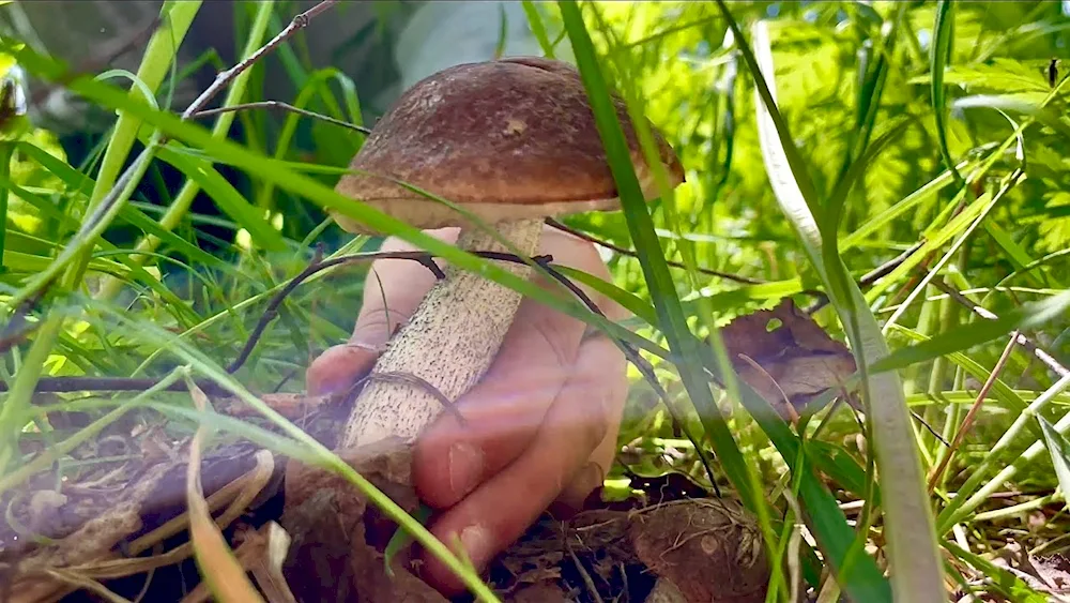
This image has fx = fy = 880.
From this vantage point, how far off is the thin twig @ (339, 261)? 20.1 centimeters
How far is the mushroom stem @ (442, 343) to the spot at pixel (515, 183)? 5.2 centimeters
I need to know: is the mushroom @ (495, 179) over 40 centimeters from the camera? no
